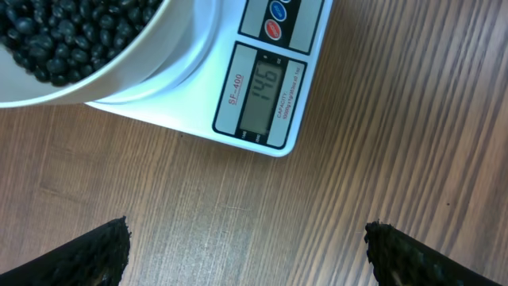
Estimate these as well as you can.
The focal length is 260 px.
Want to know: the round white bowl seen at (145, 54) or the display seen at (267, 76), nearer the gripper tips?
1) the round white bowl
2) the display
1)

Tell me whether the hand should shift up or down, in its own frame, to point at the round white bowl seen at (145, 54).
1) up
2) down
1)

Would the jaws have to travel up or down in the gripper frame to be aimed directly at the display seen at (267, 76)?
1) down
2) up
2)

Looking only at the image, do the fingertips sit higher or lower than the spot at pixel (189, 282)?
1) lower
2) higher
2)

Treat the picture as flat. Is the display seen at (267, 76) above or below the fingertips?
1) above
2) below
1)

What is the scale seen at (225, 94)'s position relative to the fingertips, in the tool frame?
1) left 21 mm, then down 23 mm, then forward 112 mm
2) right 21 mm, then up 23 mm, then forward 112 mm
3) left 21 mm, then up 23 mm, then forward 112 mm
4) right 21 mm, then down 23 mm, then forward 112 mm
3)

